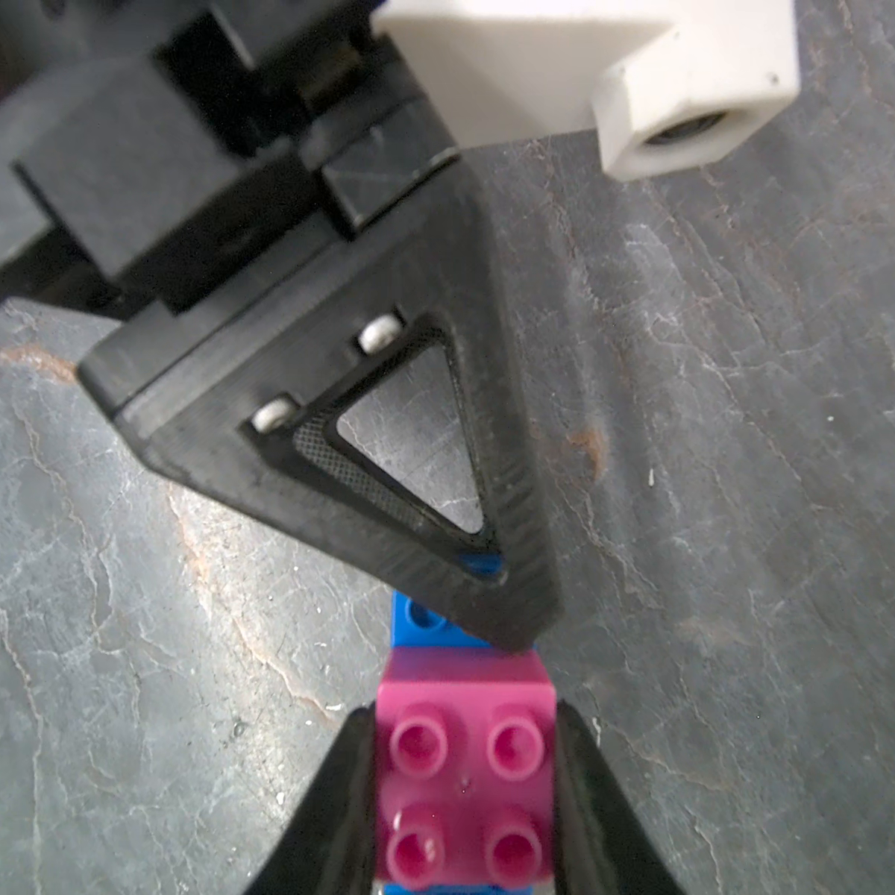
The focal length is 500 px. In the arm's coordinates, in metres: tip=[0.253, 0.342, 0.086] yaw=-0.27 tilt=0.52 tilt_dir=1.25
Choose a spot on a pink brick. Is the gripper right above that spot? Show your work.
Pink brick: at (463, 783)
Going straight down, the gripper lands at: (466, 732)
Error right in the image ≈ -0.001 m
Error up in the image ≈ -0.002 m
Image right, in the arm's axes = (cos(yaw), sin(yaw)) = (cos(-0.27), sin(-0.27)) = (0.964, -0.267)
Image up, in the arm's axes = (-sin(yaw), cos(yaw)) = (0.267, 0.964)
Move = error right · image right + error up · image up = -0.001 · (0.964, -0.267) + (-0.002) · (0.267, 0.964) = (-0.001, -0.002) m
New position = tip + move = (0.253, 0.342) + (-0.001, -0.002) = (0.252, 0.340) m
Distance to move = √((-0.001)² + (-0.002)²) = 0.002 m
Lined up (within 0.02 m)? 0.002 < 0.02, so yes
